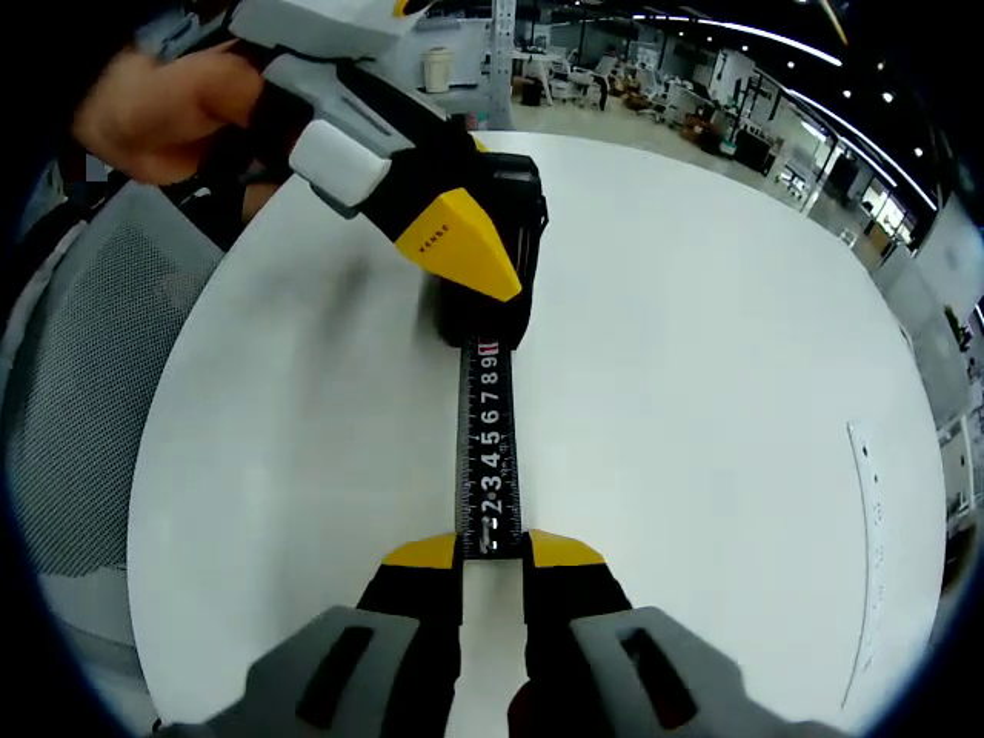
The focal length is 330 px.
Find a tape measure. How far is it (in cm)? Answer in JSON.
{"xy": [489, 515], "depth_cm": 11.4}
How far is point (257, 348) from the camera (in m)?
0.169
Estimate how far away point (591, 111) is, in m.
2.896
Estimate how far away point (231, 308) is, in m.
0.188
